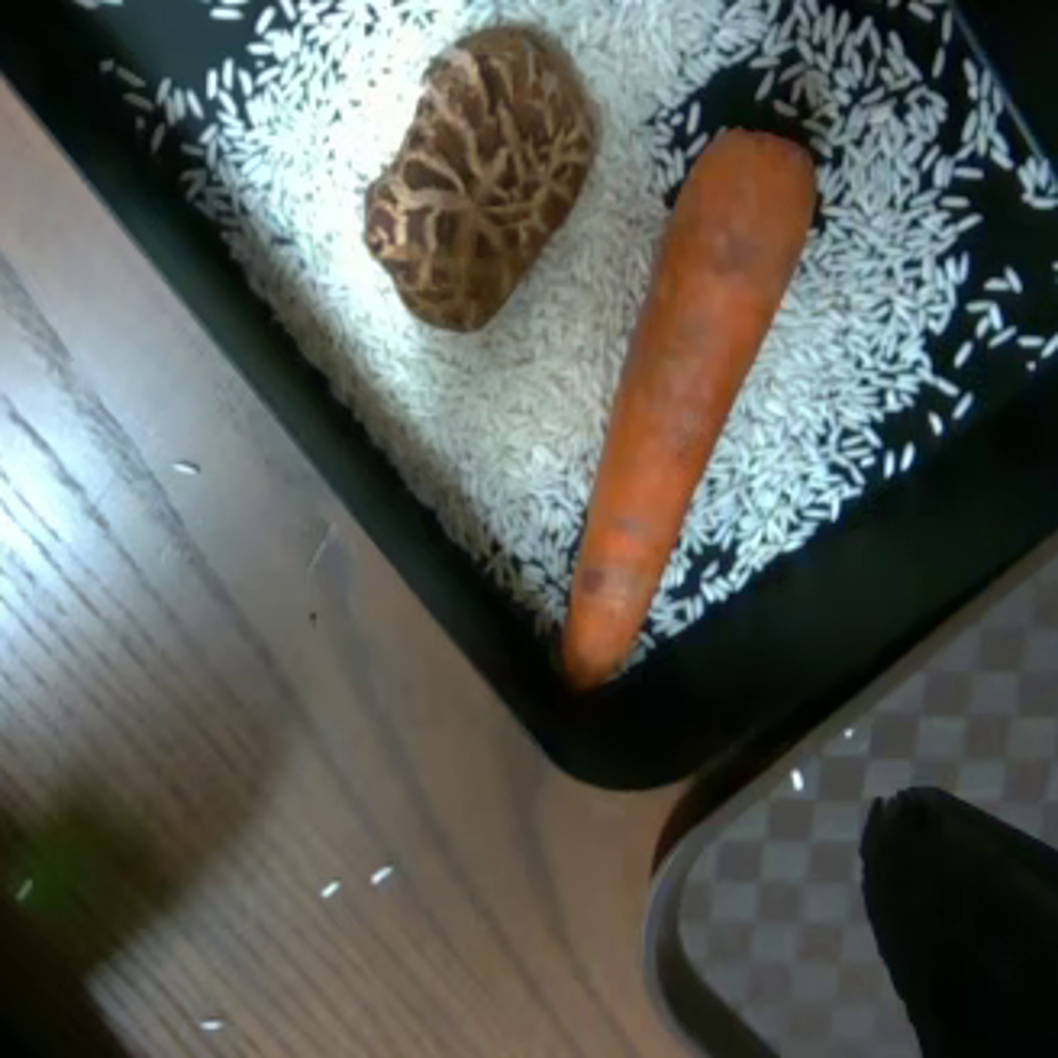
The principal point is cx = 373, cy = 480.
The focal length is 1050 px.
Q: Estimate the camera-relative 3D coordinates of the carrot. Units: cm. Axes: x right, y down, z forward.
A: [7.7, -5.7, 22.1]
